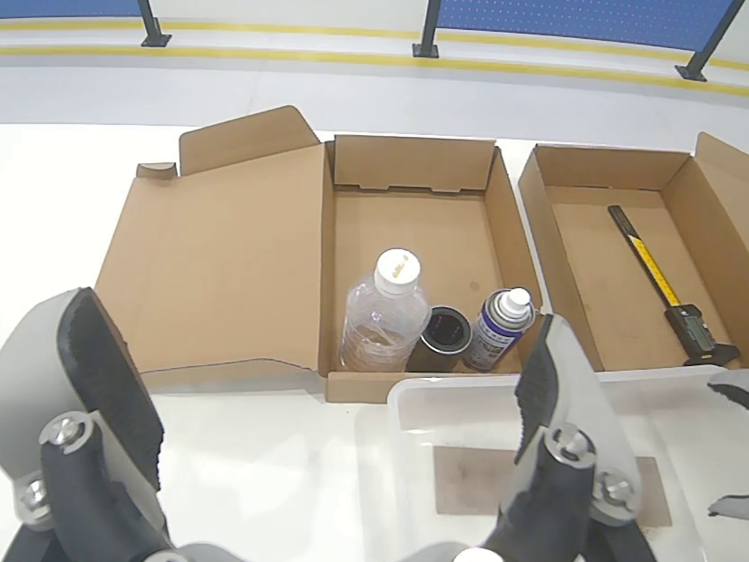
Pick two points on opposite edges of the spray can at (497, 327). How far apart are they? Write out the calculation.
Real size ≈ 3.9 cm
Opposite edges: (479, 313), (515, 342)
Size in pixels = sqrt((515 - 479)^2 + (342 - 313)^2) = 46 px
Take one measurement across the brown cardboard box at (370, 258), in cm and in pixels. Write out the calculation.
Real size ≈ 49.3 cm
Opposite edges: (114, 237), (534, 272)
Size in pixels = sqrt((534 - 114)^2 + (272 - 237)^2) = 421 px
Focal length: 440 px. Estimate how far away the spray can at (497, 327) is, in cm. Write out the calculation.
Depth = focal length * real size / size in pixels = 440 * 3.9 / 46 = 37.3 cm
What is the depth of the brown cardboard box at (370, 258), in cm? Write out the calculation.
Depth = focal length * real size / size in pixels = 440 * 49.3 / 421 = 51.5 cm
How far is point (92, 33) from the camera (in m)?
2.383
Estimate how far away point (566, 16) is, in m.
2.119
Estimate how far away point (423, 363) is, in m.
0.408
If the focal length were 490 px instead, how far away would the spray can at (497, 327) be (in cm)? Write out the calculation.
Depth = focal length * real size / size in pixels = 490 * 3.9 / 46 = 41.5 cm
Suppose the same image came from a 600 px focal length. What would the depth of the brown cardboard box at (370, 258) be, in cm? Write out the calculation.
Depth = focal length * real size / size in pixels = 600 * 49.3 / 421 = 70.3 cm
